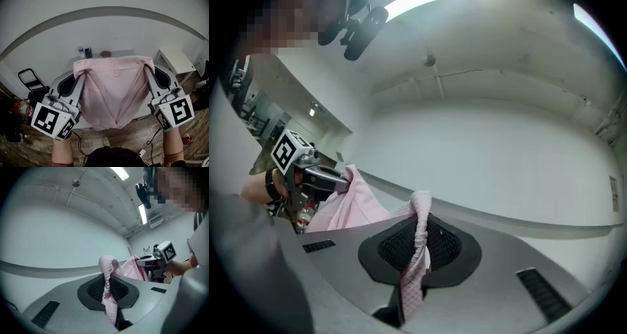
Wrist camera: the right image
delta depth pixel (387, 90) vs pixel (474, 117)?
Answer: 0.62 meters
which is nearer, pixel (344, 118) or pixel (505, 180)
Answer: Pixel (505, 180)
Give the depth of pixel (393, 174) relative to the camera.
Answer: 1.11 meters
